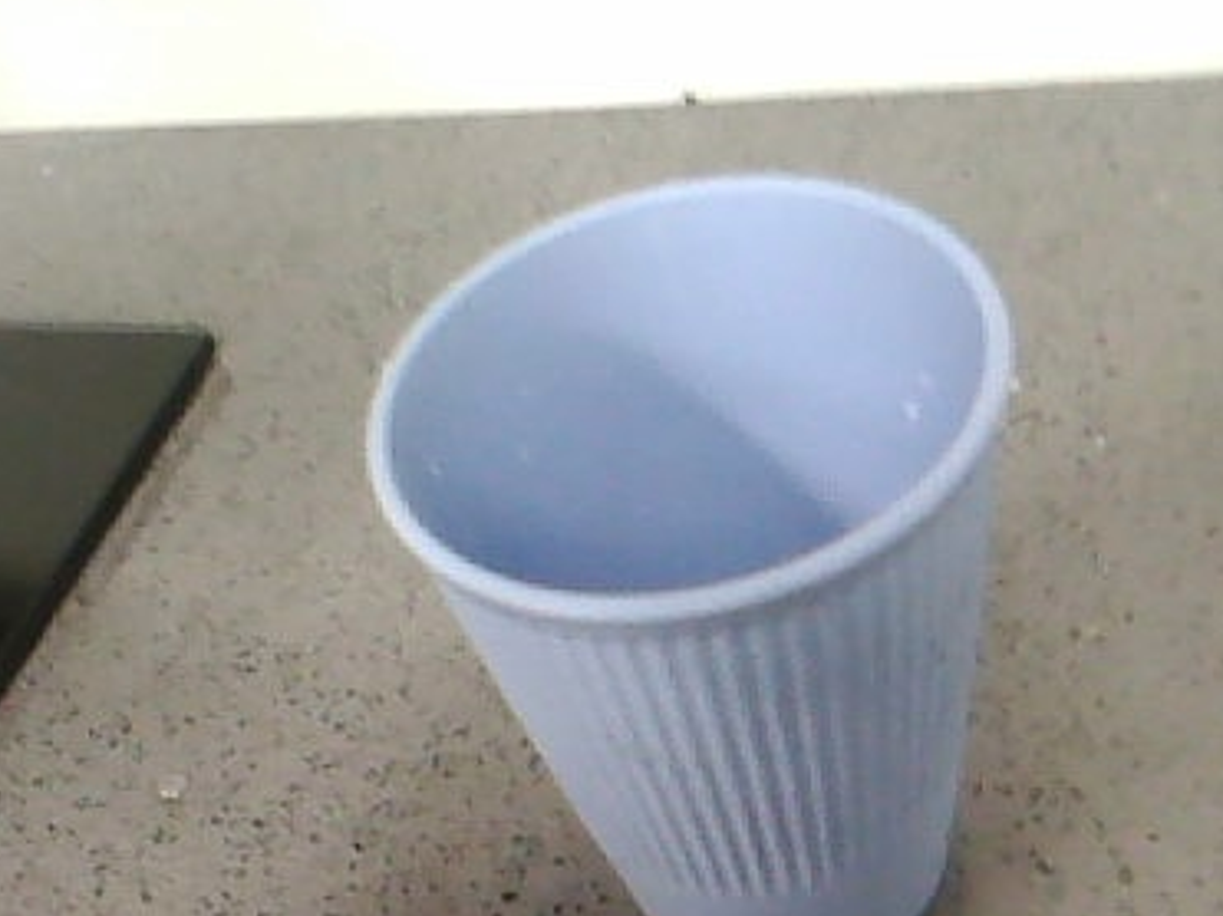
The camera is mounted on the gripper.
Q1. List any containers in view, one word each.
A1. Cup

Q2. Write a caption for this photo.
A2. An empty light blue ribbed cup stands on a speckled grey-beige surface.

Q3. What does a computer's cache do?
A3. It keeps recently or often used data close at hand so it can be reached faster.

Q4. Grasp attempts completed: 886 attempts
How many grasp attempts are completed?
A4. 886 grasp attempts are completed.

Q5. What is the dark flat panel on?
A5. A speckled surface

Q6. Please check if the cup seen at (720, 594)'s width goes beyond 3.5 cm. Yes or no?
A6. Yes

